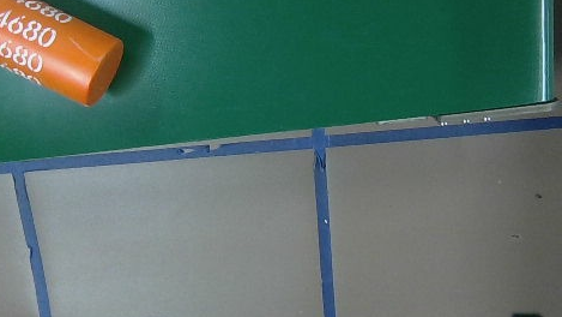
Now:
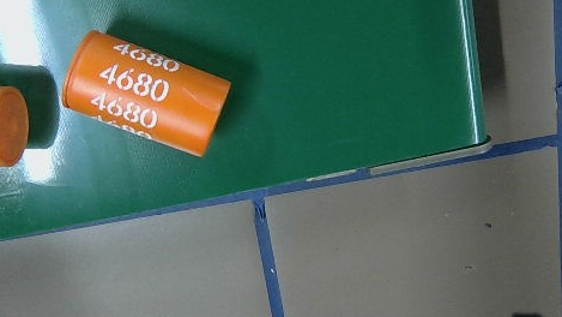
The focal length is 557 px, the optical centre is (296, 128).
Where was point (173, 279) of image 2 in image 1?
[230, 220]
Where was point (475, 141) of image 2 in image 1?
[542, 98]
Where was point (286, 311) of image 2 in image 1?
[335, 263]
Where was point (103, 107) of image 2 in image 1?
moved
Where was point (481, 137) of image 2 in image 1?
[548, 96]
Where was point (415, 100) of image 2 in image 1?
[490, 53]
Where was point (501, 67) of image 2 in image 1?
out of view
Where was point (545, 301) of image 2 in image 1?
out of view
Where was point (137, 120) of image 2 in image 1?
moved
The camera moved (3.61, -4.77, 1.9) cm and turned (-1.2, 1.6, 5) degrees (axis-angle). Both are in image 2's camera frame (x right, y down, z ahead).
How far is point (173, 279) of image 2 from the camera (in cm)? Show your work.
Same point in image 1: (230, 220)
Lens distortion: small
With the camera's turn undone = (230, 220) rotated by (1.2, -1.6, -5) degrees = (222, 214)
Shift in y = 214 - 279 = -65 px
Pixels from centre = 214 - 128 = 86 px
Depth = (focal length * move down - pixels from centre * move ahead) / shift = (557 * (-4.77) - 86 * 1.9) / (-65) = (-2656.89 - 163.4) / (-65) = -2820.29 / (-65) = 43.4 cm
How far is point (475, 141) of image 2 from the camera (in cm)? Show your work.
Same point in image 1: (542, 98)
Lens distortion: small
With the camera's turn undone = (542, 98) rotated by (1.2, -1.6, -5) degrees = (520, 66)
Shift in y = 66 - 141 = -75 px
Pixels from centre = 66 - 128 = -62 px
Depth = (focal length * move down - pixels from centre * move ahead) / shift = (557 * (-4.77) - (-62) * 1.9) / (-75) = (-2656.89 - (-117.8)) / (-75) = -2539.09 / (-75) = 33.9 cm
